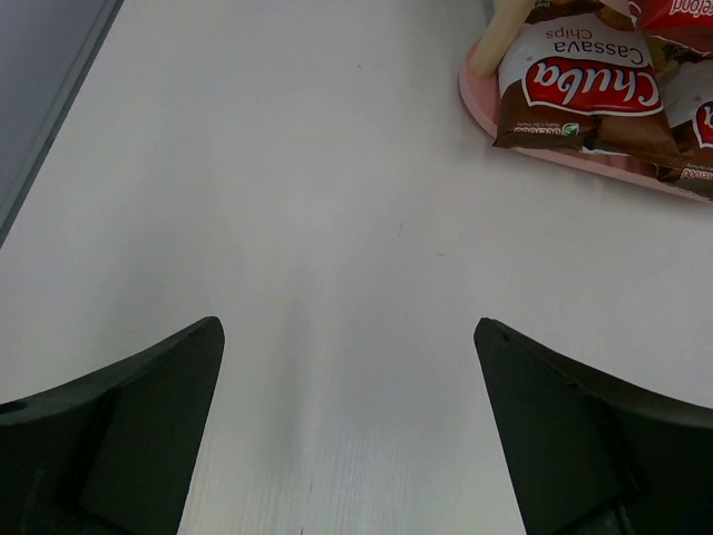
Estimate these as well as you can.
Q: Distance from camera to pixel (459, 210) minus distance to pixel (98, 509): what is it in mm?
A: Pixel (459, 210) sits 374 mm further back.
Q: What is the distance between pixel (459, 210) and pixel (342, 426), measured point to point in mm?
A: They're about 243 mm apart.
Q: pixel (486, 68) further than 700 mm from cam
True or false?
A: False
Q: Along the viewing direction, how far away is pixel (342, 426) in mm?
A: 353 mm or so.
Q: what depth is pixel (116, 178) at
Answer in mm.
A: Roughly 391 mm from the viewpoint.
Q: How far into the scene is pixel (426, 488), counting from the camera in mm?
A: Roughly 348 mm.
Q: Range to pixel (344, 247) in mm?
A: 410 mm.
